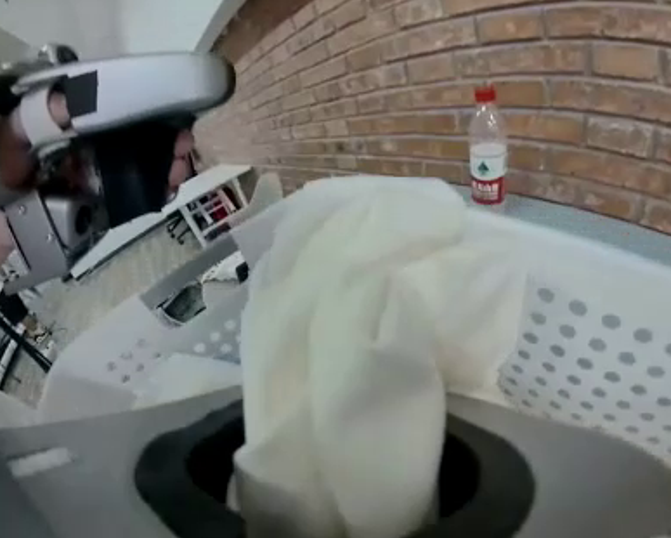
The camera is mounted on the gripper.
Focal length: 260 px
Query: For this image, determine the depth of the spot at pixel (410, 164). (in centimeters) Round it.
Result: Close to 65 cm.
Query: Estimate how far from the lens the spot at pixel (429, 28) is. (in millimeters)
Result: The depth is 384 mm.
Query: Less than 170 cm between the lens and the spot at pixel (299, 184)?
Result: Yep
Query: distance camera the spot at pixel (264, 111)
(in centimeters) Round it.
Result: Close to 104 cm.
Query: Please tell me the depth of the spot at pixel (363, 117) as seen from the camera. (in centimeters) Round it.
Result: Around 67 cm.
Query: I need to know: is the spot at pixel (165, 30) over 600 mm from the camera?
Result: Yep
